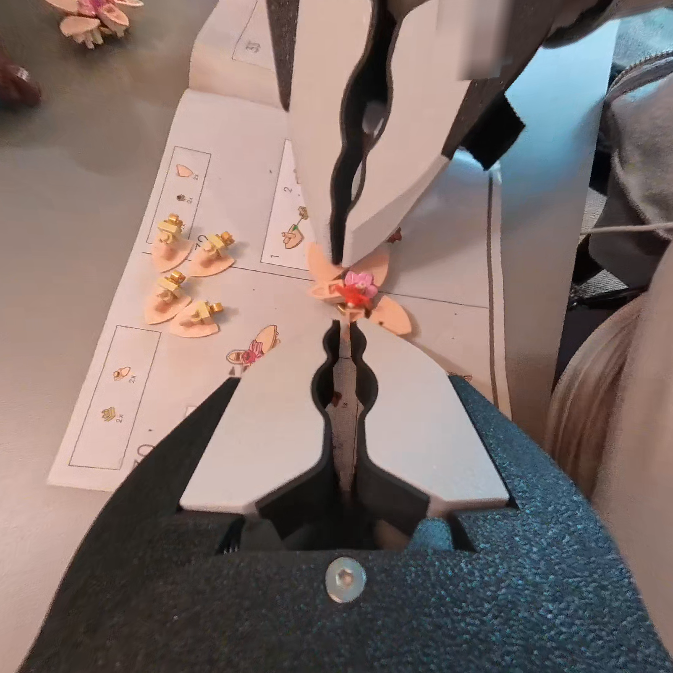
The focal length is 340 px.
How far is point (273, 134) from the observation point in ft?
0.611

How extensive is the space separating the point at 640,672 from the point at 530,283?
6.57 inches

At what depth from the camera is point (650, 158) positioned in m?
0.214

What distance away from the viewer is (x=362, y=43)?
0.354ft

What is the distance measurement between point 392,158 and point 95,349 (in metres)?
0.136

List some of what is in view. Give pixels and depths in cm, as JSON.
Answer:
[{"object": "half-built flower", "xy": [352, 291], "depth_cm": 14.8}, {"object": "open instruction booklet", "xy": [247, 291], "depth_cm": 15.6}, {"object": "table", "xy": [29, 212], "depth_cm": 15.5}, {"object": "finished flower", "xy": [91, 3], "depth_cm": 18.1}]

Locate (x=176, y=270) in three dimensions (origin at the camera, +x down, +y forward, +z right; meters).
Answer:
(-0.030, 0.155, -0.071)

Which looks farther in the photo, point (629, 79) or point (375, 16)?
point (629, 79)

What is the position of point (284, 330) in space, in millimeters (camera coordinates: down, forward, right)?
(-3, 152, -23)

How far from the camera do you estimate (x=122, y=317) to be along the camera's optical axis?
0.477 ft

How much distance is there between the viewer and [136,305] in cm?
14.7

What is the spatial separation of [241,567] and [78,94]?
0.764 feet

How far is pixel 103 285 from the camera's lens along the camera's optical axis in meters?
0.149

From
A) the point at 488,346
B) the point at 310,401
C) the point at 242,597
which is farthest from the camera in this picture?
the point at 488,346

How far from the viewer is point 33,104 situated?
0.172 m

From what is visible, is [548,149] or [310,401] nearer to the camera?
[310,401]

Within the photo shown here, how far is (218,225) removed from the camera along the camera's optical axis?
16.5 centimetres

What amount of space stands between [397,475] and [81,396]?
0.129 metres
